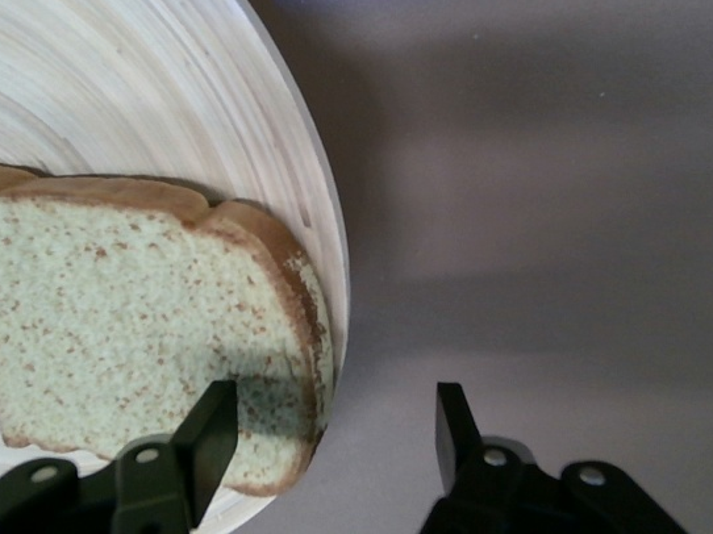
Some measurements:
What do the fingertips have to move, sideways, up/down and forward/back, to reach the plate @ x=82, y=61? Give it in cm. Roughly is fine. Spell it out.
eight centimetres to the left, eleven centimetres up and zero centimetres forward
